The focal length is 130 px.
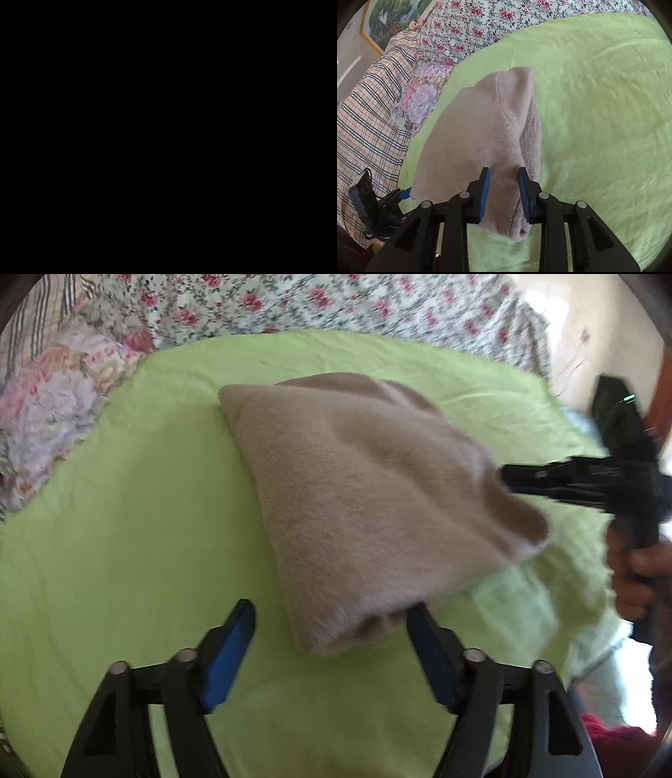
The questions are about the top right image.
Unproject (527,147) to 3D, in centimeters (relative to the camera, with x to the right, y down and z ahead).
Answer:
(3.1, 1.0, 15.9)

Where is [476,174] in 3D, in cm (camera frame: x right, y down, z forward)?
(-3.1, 4.1, 14.3)

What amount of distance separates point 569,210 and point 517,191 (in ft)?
0.19

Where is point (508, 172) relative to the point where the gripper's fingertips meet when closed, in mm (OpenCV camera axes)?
(4, -2, 2)

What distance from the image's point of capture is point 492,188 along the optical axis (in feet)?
0.42

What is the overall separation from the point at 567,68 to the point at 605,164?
0.21 meters

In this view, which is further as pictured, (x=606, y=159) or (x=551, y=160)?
(x=551, y=160)

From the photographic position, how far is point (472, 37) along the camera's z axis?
40.7 cm

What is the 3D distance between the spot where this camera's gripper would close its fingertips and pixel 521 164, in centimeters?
2.0

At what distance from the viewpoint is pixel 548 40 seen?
277 mm

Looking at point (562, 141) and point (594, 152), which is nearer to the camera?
point (594, 152)

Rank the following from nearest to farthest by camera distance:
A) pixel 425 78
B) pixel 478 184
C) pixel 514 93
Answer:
pixel 478 184 → pixel 514 93 → pixel 425 78

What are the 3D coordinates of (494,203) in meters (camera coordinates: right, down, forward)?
(-0.009, 0.066, 0.120)

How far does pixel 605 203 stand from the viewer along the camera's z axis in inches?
3.38

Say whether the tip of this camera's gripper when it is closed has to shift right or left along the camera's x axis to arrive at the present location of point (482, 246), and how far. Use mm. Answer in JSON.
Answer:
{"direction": "left", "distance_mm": 30}

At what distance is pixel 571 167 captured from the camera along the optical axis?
133 millimetres

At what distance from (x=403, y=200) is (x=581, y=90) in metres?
0.57

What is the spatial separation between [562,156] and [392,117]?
73.9 centimetres

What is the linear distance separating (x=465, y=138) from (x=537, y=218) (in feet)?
0.45

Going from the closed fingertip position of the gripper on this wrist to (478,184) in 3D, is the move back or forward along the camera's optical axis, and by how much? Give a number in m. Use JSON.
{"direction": "back", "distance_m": 0.037}

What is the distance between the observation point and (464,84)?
41.6 cm

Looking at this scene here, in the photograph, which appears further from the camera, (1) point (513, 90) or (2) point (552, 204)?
(1) point (513, 90)

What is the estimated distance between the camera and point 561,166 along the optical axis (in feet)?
0.47

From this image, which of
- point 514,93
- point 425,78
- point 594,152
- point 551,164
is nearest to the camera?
point 594,152

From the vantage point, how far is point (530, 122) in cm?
17.6

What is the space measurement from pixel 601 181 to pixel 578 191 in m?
0.03

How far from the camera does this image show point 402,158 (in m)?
0.45
